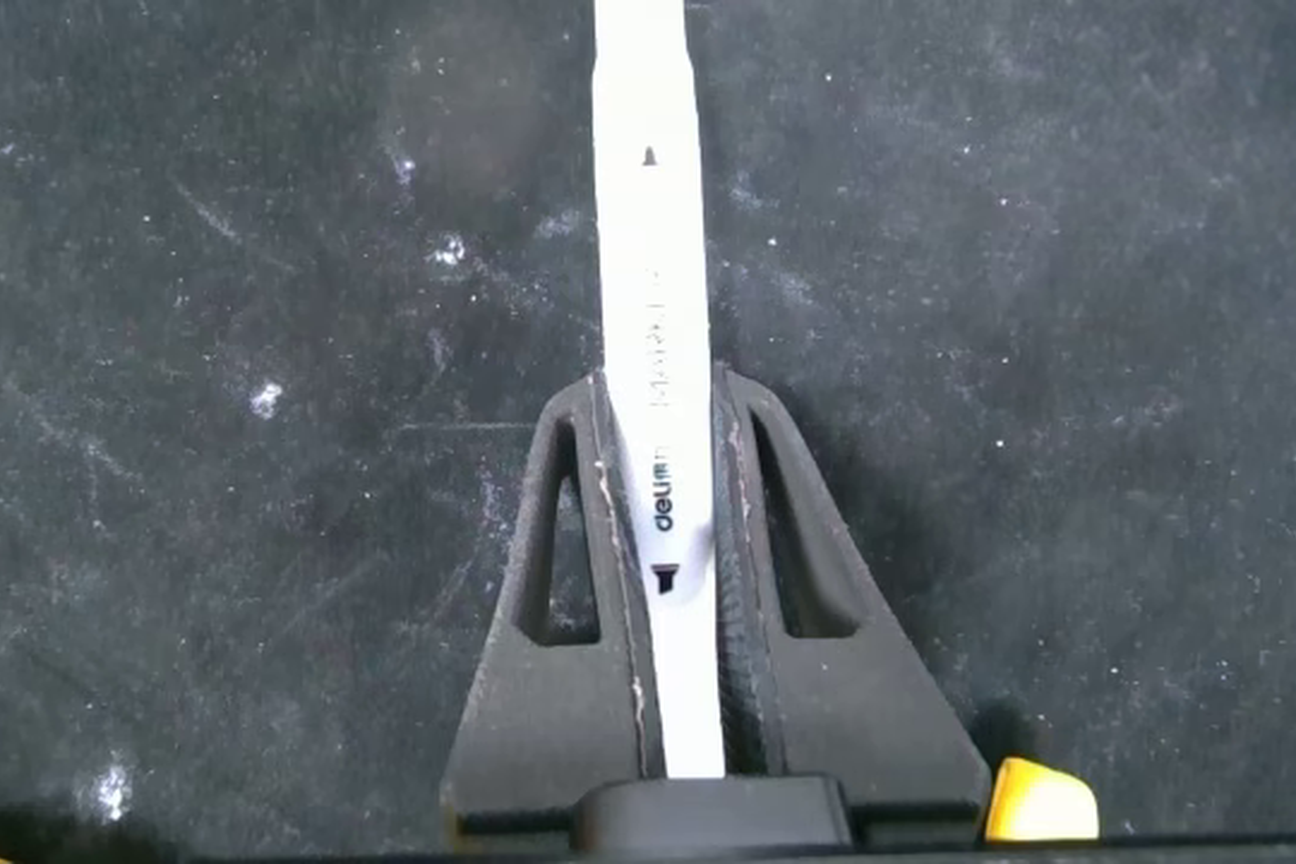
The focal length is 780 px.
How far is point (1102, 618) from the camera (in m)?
0.125
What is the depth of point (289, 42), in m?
0.127
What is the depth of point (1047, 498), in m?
0.126
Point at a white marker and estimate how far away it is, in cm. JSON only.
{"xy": [646, 286], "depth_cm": 10.8}
